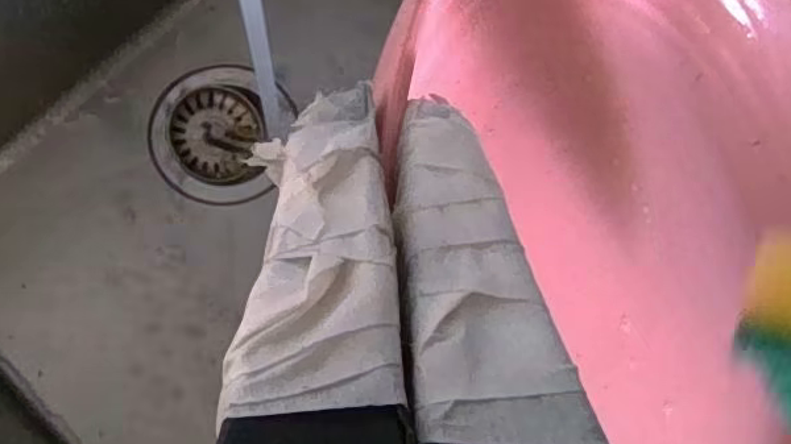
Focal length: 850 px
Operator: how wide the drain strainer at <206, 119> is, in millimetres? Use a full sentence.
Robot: The real width of the drain strainer at <206, 119> is roughly 85mm.
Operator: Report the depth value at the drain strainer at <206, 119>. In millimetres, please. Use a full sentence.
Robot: Relative to the camera, the drain strainer at <206, 119> sits at a depth of 623mm.
